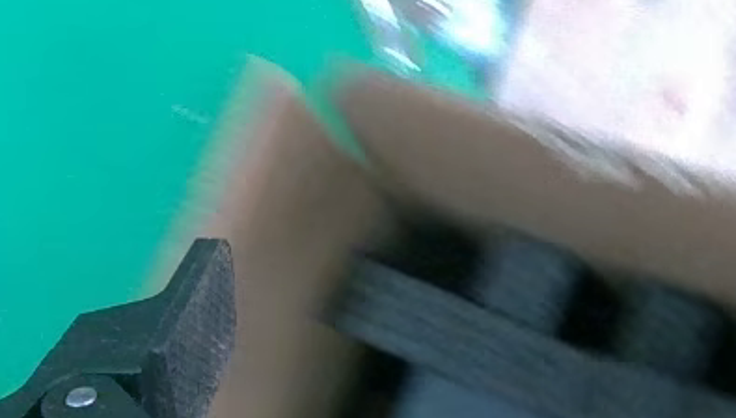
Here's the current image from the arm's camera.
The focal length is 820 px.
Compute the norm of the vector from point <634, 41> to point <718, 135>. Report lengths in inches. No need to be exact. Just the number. 3
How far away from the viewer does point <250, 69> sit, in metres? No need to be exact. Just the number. 0.52
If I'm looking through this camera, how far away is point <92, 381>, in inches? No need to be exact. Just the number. 4
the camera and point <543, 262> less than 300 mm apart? no
